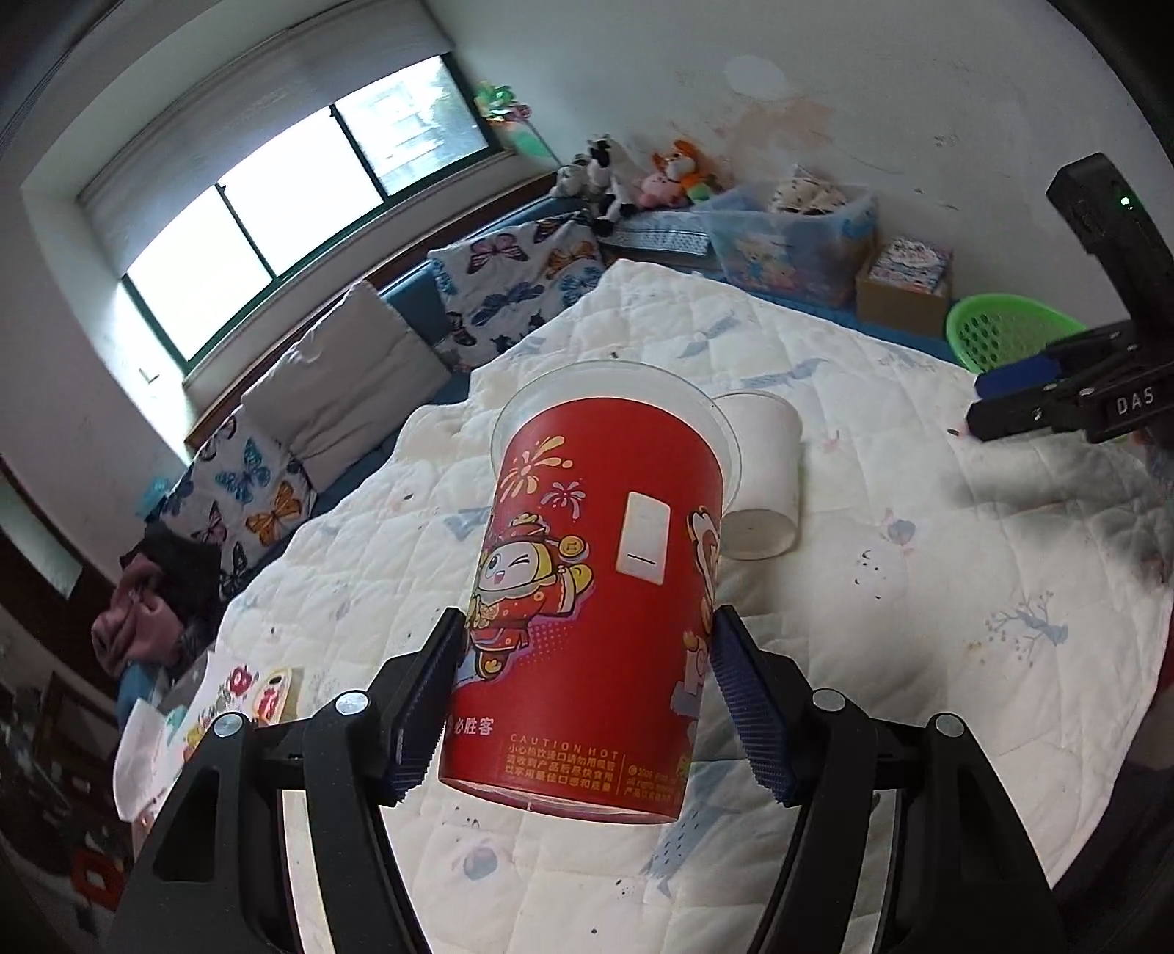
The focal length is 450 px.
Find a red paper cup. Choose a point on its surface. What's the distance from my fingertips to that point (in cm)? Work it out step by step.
Where the fingertips would meet: pixel (584, 617), depth: about 13.1 cm
Red paper cup: pixel (595, 610), depth: about 9.2 cm
Ahead = object depth - fingertip depth = 9.2 - 13.1 = -3.9 cm
Right of the fingertips: about 0.2 cm
Down from the fingertips: about -1.2 cm
Distance = sqrt(ahead^2 + right^2 + down^2) = sqrt((-3.9)^2 + 0.2^2 + (-1.2)^2) = 4.1 cm
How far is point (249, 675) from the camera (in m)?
0.355
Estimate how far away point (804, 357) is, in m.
0.360
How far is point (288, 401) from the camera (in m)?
1.237
